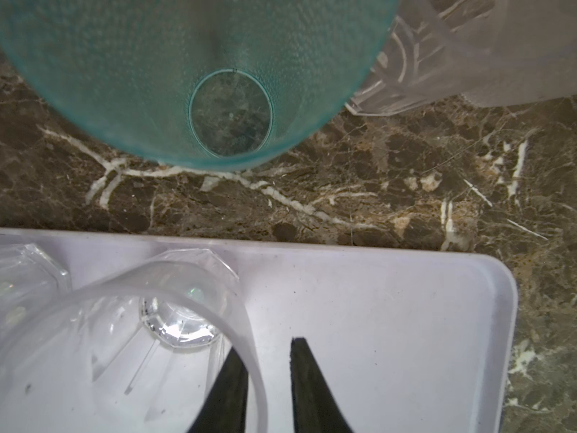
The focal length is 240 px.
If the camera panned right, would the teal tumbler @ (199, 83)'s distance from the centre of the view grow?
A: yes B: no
A
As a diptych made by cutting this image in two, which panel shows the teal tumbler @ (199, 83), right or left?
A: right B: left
B
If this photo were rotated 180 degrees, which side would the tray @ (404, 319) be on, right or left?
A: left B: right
A
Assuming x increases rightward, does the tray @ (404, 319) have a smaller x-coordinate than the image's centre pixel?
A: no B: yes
A
